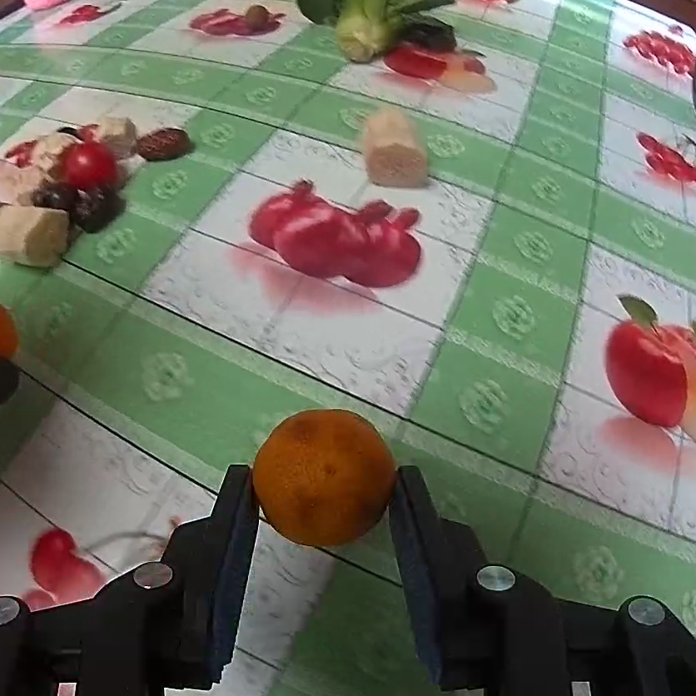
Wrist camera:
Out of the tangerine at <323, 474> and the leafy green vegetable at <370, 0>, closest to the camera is the tangerine.
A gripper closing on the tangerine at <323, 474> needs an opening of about 3.1 cm.
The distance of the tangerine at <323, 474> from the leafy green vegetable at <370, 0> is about 36.3 cm.
